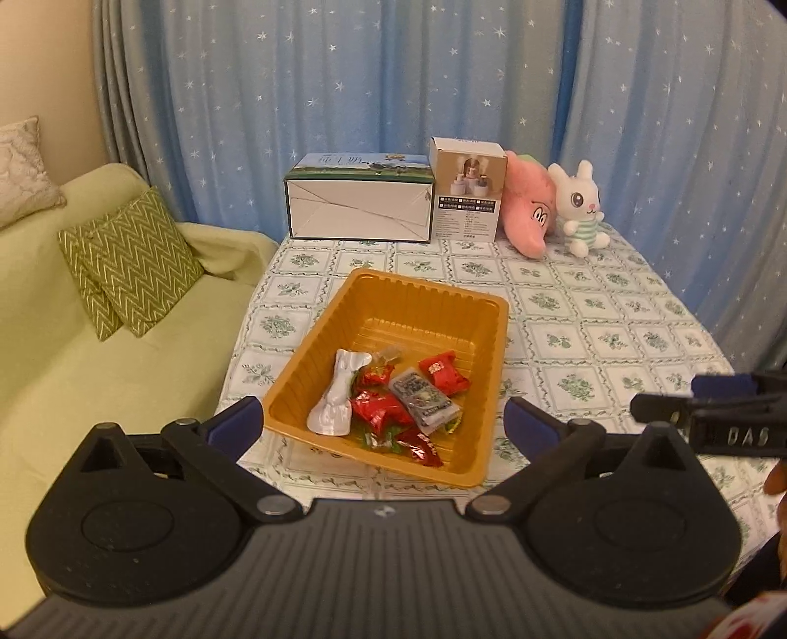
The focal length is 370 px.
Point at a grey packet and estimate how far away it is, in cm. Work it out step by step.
Position in the image: (423, 398)
Endpoints: (407, 410), (436, 388)
Size in the image = √((436 - 407)² + (410 - 388)²) = 36 px
True size ≈ 4.0 cm
Distance from the camera = focal length · true size / size in the image = 370 · 4.0 / 36 = 41.1 cm
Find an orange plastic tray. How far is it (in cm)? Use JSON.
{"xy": [428, 295], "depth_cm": 48.9}
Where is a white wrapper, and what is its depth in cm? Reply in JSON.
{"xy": [339, 398], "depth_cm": 38.6}
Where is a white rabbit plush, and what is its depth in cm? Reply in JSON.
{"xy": [580, 206], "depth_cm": 62.8}
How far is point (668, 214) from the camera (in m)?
0.803
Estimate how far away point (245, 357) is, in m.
0.454
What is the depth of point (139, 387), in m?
0.797
